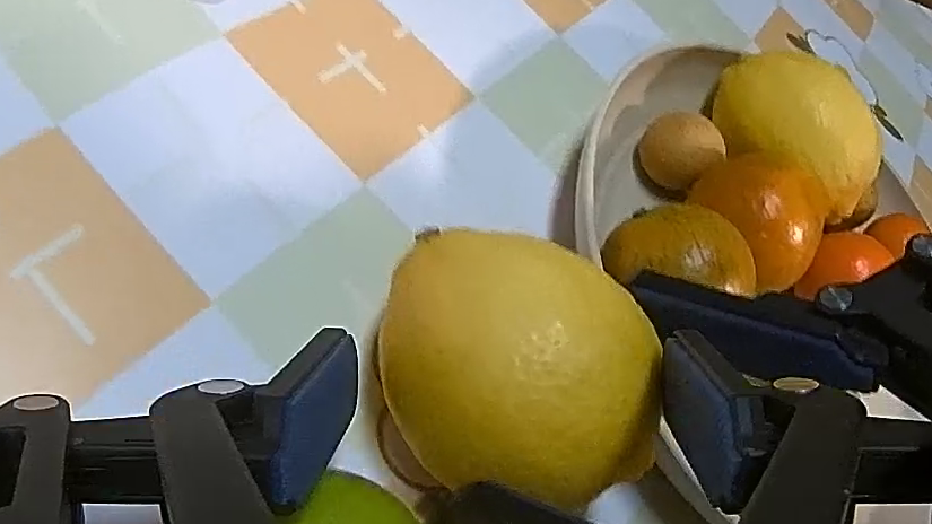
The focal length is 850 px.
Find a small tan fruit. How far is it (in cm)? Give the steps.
Location: (678, 151)
Edges: (645, 177), (711, 121)
Size in pixels = sqrt((711 - 645)^2 + (177 - 121)^2) = 87 px
Actual size: about 2.7 cm
Depth = focal length * actual size / size in pixels = 850 * 2.7 / 87 = 26.4 cm
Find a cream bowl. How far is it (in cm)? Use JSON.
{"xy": [601, 130], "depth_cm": 23.8}
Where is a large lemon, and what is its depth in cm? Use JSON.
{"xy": [519, 363], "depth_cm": 14.7}
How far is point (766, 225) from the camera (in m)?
0.23
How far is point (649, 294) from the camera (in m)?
0.18
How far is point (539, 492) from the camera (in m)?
0.15
